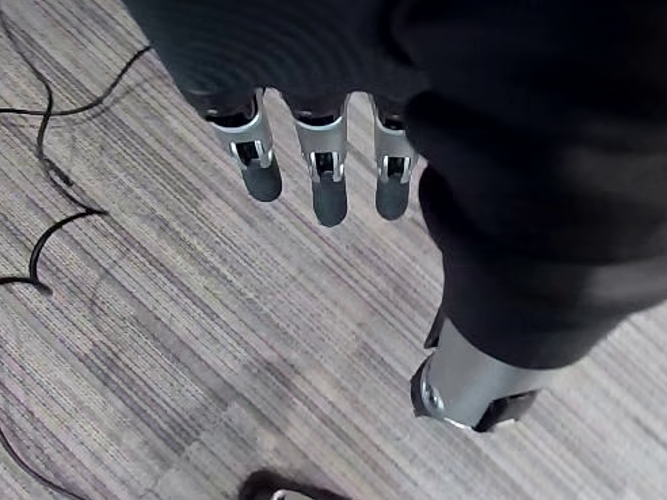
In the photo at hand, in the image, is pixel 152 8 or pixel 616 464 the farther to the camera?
pixel 616 464

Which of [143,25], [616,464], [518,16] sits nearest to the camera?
[518,16]

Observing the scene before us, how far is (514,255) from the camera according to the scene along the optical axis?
7.7 centimetres

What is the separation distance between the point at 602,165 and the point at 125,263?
64.6cm

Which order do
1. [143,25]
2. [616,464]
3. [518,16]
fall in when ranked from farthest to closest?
[616,464] → [143,25] → [518,16]

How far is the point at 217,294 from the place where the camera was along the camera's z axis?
60.6cm

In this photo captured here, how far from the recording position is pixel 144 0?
66mm

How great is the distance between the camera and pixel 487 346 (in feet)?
0.367

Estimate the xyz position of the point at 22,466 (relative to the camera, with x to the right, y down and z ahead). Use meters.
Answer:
(-0.401, 0.282, 0.551)

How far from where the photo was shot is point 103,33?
708mm

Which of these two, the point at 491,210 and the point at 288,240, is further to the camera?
the point at 288,240

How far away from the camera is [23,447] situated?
556 mm

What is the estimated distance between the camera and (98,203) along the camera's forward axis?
630 millimetres

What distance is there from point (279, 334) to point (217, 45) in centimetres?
55.0

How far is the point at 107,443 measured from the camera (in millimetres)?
559

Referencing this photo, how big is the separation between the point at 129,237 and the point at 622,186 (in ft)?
2.143

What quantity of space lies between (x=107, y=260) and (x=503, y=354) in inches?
24.32

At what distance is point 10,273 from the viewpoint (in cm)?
59.9

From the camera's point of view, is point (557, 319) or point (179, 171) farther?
point (179, 171)

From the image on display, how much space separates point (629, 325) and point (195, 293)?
2.286 feet

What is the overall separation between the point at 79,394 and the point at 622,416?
0.799 metres

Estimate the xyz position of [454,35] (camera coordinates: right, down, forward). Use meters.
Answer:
(0.016, -0.028, 0.054)

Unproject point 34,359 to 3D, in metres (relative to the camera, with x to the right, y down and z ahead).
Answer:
(-0.397, 0.149, 0.579)
